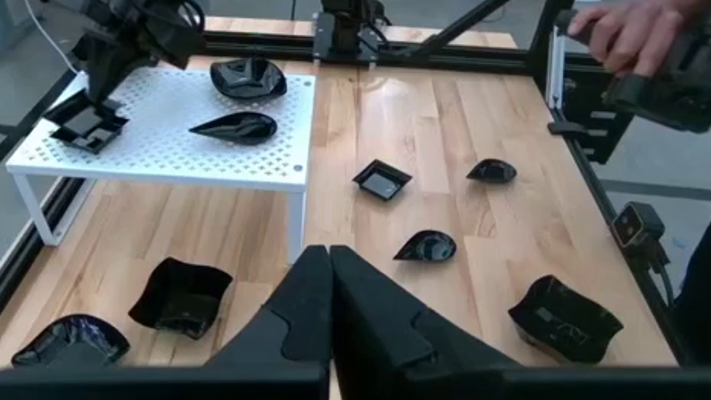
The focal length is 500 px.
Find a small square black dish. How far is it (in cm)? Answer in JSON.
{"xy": [382, 180], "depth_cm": 69.4}
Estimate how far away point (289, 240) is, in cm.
56.6
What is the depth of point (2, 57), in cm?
265.8
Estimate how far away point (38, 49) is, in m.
2.73
